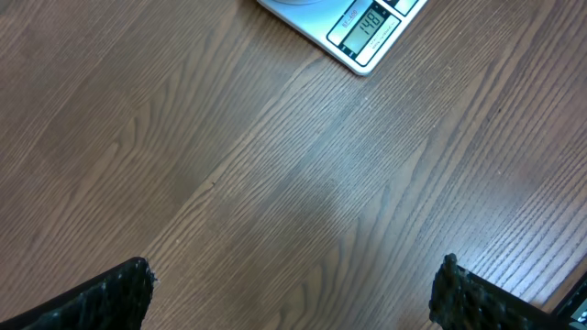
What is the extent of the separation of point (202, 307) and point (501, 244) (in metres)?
0.34

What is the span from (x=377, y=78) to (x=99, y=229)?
0.38m

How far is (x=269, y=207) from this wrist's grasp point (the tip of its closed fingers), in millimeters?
248

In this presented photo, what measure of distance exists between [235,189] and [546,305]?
0.35 m

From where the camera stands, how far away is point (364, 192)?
0.33m

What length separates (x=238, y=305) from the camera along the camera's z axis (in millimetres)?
335

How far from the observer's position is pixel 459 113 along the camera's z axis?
0.33 metres

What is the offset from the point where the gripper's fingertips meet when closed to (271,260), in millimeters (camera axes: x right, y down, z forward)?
(-25, 74, 241)

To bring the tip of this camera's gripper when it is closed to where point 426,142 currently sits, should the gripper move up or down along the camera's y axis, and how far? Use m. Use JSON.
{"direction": "up", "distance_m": 0.059}

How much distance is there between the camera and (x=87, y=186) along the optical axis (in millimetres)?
367

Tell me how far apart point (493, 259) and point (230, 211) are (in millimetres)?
290

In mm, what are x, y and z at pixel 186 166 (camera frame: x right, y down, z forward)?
(-129, 1, 355)

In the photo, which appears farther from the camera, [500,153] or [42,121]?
[42,121]

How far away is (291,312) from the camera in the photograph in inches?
12.93

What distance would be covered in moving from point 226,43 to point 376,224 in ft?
0.91

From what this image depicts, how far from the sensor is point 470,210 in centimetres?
31.8

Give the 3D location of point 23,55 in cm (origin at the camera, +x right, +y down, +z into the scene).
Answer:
(-36.1, -14.7, 39.3)

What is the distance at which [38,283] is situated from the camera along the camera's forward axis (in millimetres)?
362

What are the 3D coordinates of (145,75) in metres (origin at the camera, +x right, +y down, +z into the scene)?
(-0.187, -0.113, 0.371)

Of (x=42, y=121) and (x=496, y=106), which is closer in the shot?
(x=496, y=106)

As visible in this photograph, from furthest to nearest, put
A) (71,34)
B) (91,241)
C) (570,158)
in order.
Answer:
(71,34)
(91,241)
(570,158)

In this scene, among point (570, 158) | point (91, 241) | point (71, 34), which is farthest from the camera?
point (71, 34)

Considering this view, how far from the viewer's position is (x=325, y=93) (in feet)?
1.13

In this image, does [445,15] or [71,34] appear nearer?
[445,15]

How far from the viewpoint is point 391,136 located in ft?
1.09

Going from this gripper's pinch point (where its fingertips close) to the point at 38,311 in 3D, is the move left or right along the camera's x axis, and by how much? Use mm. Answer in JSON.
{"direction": "left", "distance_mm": 51}

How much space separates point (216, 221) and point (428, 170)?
246 mm
